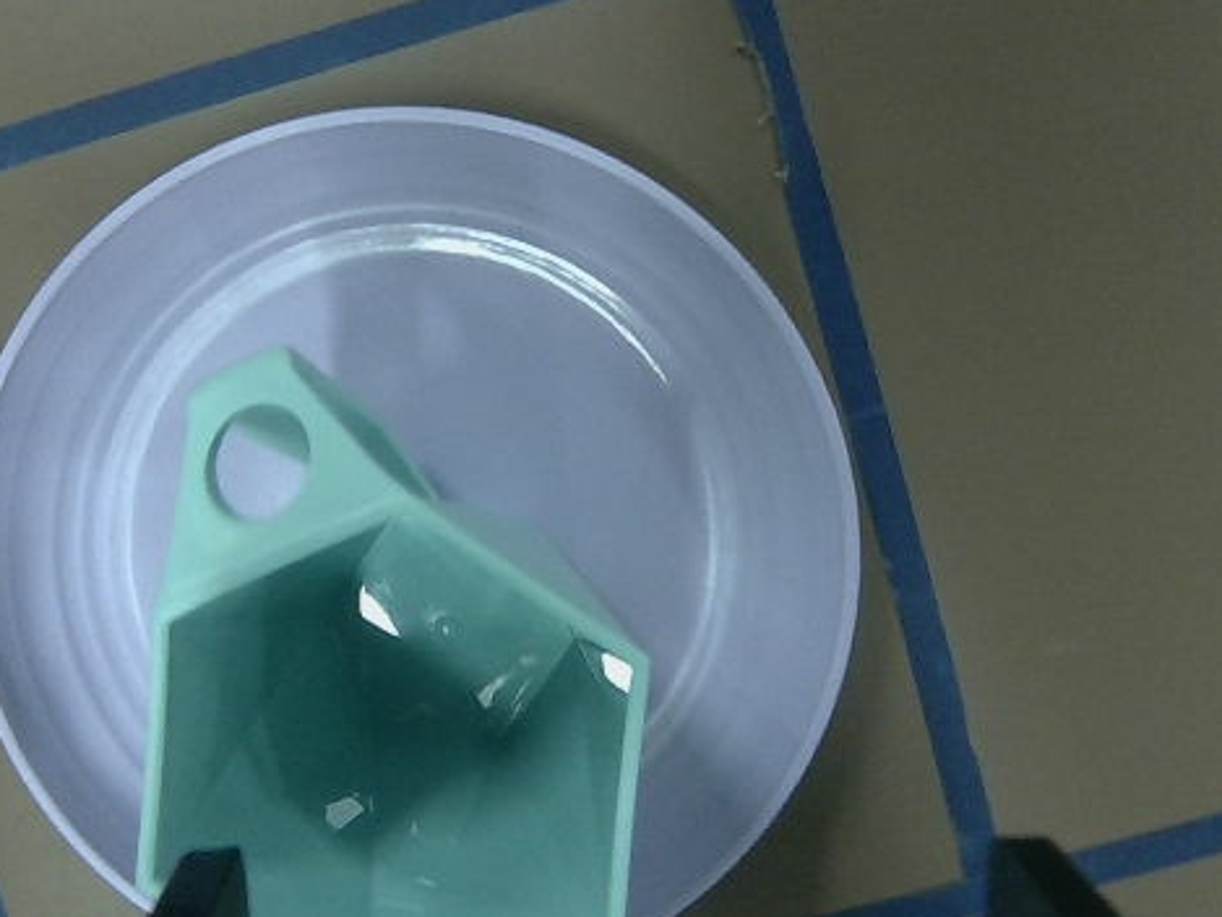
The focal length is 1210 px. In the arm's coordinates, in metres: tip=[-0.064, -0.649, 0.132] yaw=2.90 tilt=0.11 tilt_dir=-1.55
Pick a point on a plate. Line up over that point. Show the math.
Plate: pixel (579, 360)
Going straight down, the gripper lands at: (600, 795)
Error right in the image ≈ -0.001 m
Error up in the image ≈ 0.074 m
Image right, in the arm's axes = (cos(yaw), sin(yaw)) = (cos(2.90), sin(2.90)) = (-0.971, 0.239)
Image up, in the arm's axes = (-sin(yaw), cos(yaw)) = (-0.239, -0.971)
Move = error right · image right + error up · image up = -0.001 · (-0.971, 0.239) + 0.074 · (-0.239, -0.971) = (-0.017, -0.072) m
Target = tip + move = (-0.064, -0.649) + (-0.017, -0.072) = (-0.081, -0.721) m
Length of the move = √((-0.017)² + (-0.072)²) = 0.074 m
Lined up already (within 0.02 m)? 0.074 ≥ 0.02, so no
